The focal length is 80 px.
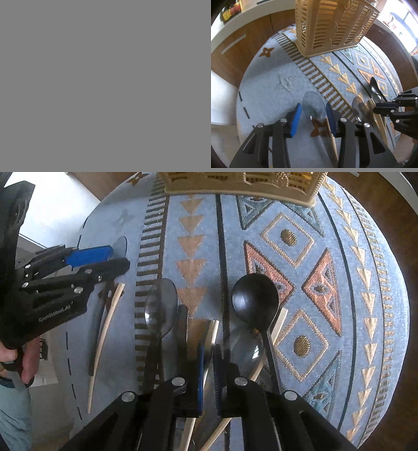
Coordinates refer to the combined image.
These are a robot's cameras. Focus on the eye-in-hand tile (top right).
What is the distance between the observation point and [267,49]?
0.161 meters

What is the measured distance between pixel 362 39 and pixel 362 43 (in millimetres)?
37

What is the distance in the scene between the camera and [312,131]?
0.119 m

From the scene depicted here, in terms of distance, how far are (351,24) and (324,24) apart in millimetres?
62

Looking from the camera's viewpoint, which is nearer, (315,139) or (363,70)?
(315,139)

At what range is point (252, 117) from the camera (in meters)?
0.109

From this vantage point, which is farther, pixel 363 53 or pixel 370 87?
pixel 363 53

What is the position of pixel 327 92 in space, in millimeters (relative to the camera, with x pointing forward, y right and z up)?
(144, 23, -13)

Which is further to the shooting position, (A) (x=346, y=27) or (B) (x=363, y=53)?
(B) (x=363, y=53)

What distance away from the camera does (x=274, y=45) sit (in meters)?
0.166

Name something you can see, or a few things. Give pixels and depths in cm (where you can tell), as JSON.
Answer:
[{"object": "patterned cloth", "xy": [269, 93], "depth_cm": 12.9}, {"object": "clear spoon", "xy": [314, 105]}, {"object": "woven basket", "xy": [333, 26], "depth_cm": 10.4}]

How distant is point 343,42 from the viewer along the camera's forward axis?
0.520 ft

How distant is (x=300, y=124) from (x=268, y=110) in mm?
62

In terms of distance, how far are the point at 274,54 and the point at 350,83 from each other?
18.0 cm

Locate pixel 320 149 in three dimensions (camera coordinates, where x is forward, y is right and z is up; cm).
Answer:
(10.8, 1.0, -11.4)

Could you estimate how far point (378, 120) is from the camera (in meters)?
0.134

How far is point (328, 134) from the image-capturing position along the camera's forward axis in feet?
0.391

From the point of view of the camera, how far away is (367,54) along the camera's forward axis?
203mm
